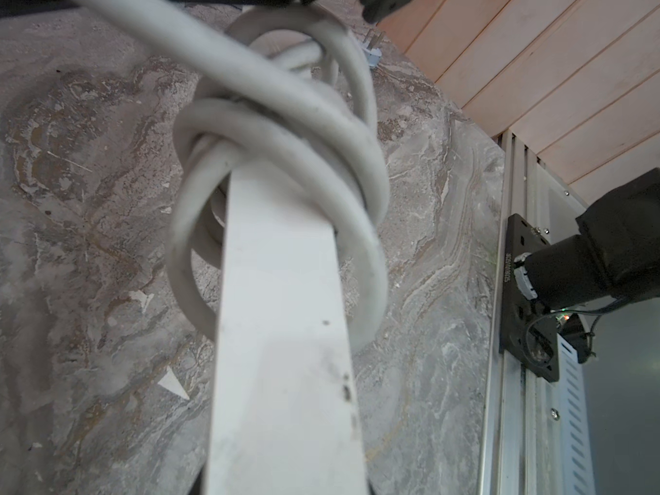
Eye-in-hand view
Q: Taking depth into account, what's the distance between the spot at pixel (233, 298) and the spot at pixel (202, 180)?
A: Around 3.2 cm.
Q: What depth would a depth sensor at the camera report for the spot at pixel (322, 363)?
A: It's about 6.4 cm away.
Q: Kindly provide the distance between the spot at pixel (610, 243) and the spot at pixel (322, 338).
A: Around 36.4 cm, point to point.
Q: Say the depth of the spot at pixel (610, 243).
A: 33.4 cm from the camera.
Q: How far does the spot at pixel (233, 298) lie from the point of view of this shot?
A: About 6.5 cm from the camera.
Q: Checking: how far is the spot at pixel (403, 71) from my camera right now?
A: The spot at pixel (403, 71) sits about 49.7 cm away.
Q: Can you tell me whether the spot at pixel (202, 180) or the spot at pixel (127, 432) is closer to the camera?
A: I'd say the spot at pixel (202, 180).
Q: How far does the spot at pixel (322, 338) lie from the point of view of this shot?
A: That's 6.6 cm.
